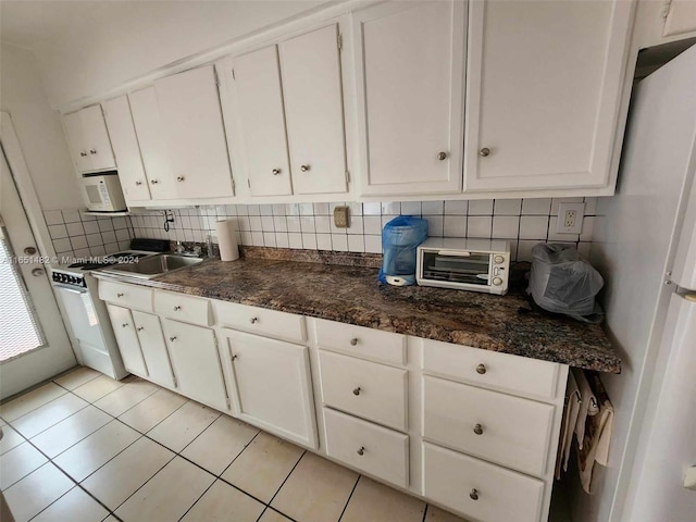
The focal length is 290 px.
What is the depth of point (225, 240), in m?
2.086
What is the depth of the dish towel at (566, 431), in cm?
94.6
